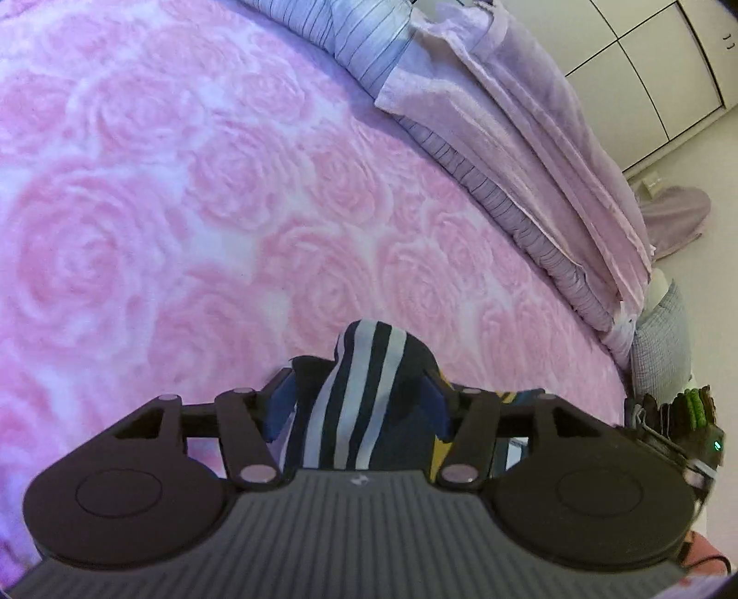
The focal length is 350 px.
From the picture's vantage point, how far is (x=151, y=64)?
0.23 metres

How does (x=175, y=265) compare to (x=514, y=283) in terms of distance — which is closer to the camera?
(x=175, y=265)

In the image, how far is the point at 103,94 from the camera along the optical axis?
0.19 m

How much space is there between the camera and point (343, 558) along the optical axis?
40mm

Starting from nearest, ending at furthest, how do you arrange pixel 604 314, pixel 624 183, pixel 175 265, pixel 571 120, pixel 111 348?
pixel 111 348 < pixel 175 265 < pixel 571 120 < pixel 624 183 < pixel 604 314

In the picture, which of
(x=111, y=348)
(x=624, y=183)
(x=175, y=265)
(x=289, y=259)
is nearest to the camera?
(x=111, y=348)

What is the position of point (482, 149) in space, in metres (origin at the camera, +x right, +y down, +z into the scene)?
(0.188, -0.218, 0.465)

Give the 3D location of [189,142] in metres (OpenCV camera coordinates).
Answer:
(-0.138, -0.122, 0.237)

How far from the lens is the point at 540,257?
593 mm

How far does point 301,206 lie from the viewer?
11.39 inches

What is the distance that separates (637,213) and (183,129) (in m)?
0.78

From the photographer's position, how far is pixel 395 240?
1.171 ft

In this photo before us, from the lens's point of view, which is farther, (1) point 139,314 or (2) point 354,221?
(2) point 354,221

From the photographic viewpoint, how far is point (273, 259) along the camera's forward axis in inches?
9.76

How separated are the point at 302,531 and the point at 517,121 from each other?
54.9cm

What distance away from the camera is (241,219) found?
0.796 feet

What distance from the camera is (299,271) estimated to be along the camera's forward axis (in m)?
0.26

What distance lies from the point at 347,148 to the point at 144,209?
25.2 cm

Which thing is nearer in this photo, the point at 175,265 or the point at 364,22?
the point at 175,265

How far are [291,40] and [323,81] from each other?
107 mm

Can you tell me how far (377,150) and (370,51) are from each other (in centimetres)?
16.1

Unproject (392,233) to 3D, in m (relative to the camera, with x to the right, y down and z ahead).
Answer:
(0.035, -0.062, 0.359)

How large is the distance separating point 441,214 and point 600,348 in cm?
69.1
